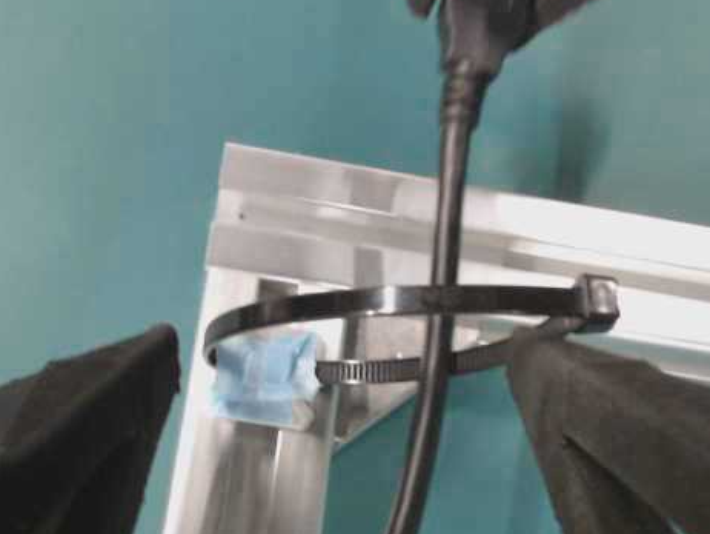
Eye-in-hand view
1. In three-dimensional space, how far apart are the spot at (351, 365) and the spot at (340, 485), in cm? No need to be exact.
About 4cm.
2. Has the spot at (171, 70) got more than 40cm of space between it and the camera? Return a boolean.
false
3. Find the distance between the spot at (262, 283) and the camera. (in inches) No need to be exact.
The spot at (262, 283) sits about 8in away.
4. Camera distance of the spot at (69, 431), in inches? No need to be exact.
Around 4in.
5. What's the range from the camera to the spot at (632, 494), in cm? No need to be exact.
It's about 13cm away.
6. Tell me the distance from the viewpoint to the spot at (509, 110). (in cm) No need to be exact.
The camera is 25cm from the spot at (509, 110).
